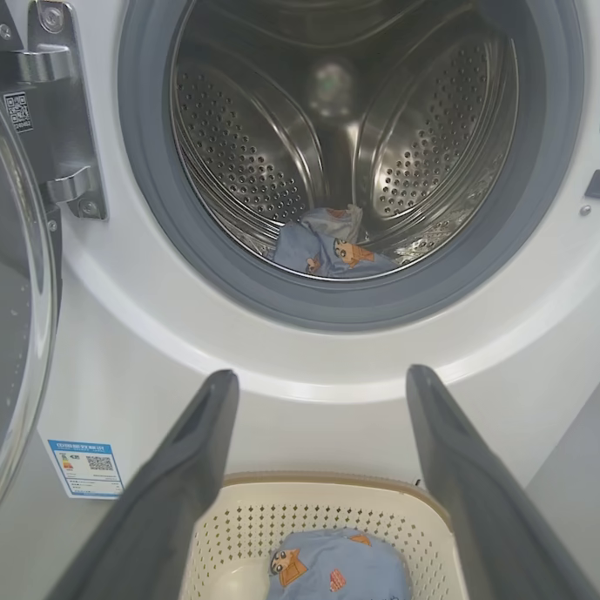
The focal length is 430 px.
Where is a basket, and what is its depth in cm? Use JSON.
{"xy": [266, 506], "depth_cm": 44.9}
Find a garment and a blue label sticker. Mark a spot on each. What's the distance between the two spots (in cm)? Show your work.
Garment: pixel (336, 567), depth ≈ 44.5 cm
Blue label sticker: pixel (84, 458), depth ≈ 45.0 cm
Offset across the image ≈ 29.2 cm
Depth offset = 45.0 − 44.5 = 0.5 cm
Straight-line distance = √(offset across the image² + depth offset²) = √(29.2² + 0.5²) = 29.2 cm
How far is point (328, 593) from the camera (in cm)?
43.0
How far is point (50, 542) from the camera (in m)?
0.47
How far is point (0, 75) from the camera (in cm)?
21.5
